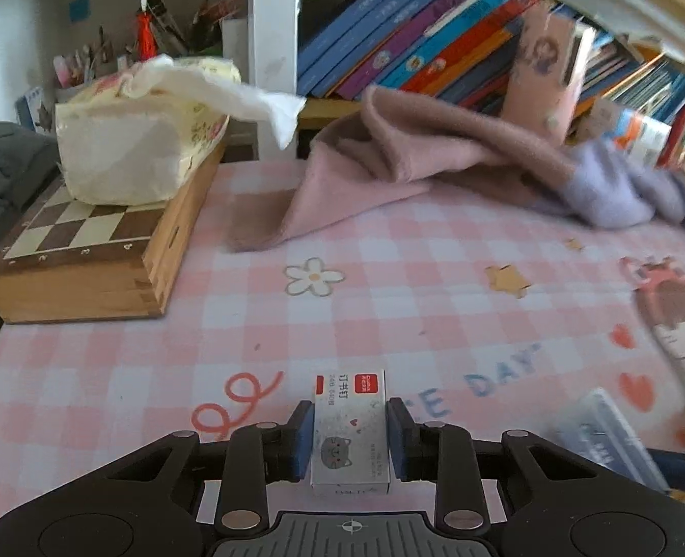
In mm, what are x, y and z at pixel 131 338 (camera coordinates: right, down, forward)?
(-128, 33, 204)

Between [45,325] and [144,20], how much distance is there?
0.983 ft

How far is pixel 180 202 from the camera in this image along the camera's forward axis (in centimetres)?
24.5

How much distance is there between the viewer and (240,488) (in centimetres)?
6.6

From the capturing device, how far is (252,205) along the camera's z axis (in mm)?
300

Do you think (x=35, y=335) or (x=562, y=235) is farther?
(x=562, y=235)

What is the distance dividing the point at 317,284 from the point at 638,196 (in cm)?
40.0

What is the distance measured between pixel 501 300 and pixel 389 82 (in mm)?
303

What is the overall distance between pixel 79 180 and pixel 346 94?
31.8 cm

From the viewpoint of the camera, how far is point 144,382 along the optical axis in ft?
0.601

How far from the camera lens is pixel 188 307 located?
0.225 m

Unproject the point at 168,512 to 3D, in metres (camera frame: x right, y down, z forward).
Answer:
(-0.032, 0.042, 0.055)

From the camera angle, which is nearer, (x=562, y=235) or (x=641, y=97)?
(x=562, y=235)

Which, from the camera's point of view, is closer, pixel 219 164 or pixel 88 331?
pixel 88 331

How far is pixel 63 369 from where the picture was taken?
0.182 metres

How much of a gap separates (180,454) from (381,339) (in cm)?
15.1

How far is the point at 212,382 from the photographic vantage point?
0.187 metres

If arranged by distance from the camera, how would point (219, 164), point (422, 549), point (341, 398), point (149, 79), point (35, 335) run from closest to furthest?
point (422, 549) → point (341, 398) → point (149, 79) → point (35, 335) → point (219, 164)

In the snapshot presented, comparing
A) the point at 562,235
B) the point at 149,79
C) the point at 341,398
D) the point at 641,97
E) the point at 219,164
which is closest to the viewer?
the point at 341,398

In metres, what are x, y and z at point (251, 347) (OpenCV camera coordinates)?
(-0.051, 0.038, 0.206)

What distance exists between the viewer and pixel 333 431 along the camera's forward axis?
0.421 feet

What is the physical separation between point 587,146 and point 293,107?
295 millimetres

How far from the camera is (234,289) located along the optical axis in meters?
0.238
